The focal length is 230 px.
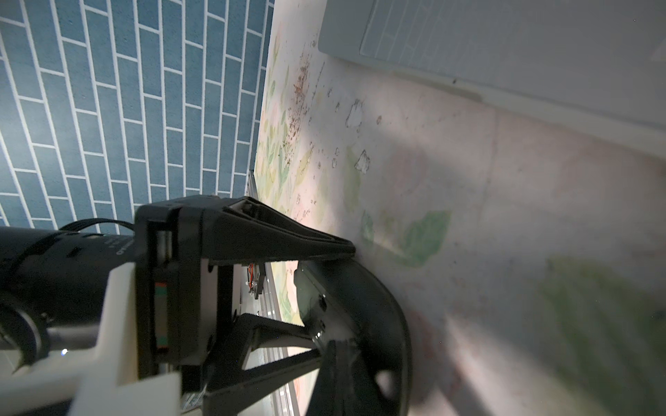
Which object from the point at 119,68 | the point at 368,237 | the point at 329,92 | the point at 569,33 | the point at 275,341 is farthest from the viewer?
the point at 119,68

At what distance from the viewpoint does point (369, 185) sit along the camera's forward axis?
0.464 feet

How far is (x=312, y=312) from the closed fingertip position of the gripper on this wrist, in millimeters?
54

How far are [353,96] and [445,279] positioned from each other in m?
0.129

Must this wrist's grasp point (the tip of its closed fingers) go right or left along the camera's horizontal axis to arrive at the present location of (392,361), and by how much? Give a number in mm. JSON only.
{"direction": "right", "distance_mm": 23}

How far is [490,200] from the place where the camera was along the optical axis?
0.078 metres

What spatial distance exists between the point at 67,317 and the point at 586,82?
202mm

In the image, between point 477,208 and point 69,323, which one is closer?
point 477,208

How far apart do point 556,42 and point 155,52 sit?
723mm

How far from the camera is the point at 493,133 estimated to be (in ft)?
0.257

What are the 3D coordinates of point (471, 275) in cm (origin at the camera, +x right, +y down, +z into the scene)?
(4.8, 2.0, 8.2)

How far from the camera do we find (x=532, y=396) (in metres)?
0.065

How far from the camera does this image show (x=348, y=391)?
0.065 metres

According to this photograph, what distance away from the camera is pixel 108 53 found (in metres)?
0.503

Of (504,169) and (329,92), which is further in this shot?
(329,92)

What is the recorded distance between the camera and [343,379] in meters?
0.070

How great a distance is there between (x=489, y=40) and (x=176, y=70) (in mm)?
695

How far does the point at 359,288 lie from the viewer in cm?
12.2

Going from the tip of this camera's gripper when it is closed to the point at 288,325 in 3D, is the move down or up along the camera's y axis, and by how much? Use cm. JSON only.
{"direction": "down", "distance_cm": 2.3}

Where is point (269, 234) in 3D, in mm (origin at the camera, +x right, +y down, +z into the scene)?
(-34, 9, 119)

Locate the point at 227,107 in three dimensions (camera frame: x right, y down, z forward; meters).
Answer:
(-0.292, -0.270, 0.626)

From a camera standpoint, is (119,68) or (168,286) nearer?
(168,286)

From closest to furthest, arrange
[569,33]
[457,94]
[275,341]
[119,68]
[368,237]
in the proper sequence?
1. [569,33]
2. [457,94]
3. [368,237]
4. [275,341]
5. [119,68]

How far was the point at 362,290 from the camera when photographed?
12.1 cm

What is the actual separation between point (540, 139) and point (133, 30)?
741 millimetres

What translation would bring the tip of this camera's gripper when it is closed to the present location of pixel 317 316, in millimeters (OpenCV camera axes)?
(-12, 6, 46)

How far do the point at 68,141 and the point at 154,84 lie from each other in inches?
9.33
